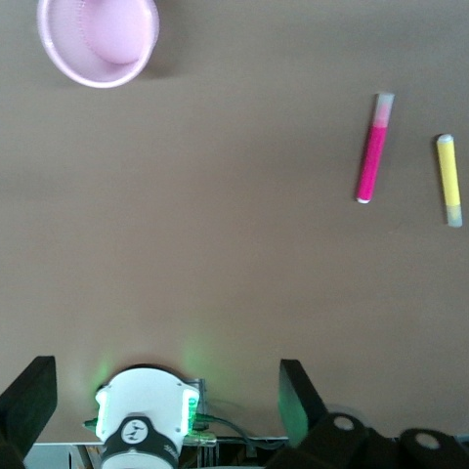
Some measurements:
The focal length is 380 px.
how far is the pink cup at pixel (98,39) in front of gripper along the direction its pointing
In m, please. 0.239 m
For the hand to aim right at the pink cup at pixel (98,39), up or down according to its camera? up
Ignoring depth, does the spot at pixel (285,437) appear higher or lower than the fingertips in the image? lower
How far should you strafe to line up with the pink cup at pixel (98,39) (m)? left: 0.085 m
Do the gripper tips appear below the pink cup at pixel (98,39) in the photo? yes
